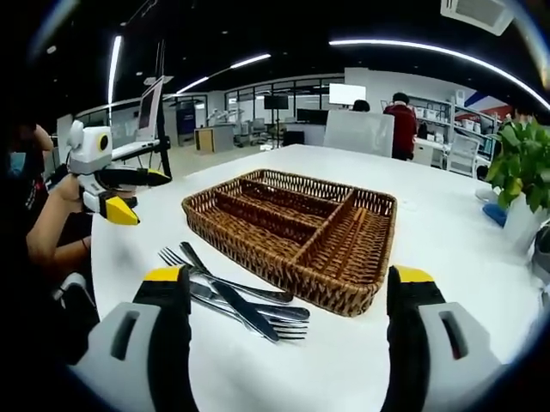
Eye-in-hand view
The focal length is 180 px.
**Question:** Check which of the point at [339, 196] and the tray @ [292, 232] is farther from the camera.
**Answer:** the point at [339, 196]

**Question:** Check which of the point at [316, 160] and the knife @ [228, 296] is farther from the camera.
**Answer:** the point at [316, 160]

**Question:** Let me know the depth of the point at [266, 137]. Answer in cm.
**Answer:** 477.3 cm

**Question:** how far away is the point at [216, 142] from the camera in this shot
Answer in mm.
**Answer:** 4277 mm

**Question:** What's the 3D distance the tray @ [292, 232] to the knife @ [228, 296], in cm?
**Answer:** 13.7 cm

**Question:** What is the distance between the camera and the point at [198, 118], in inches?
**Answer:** 201.1 in

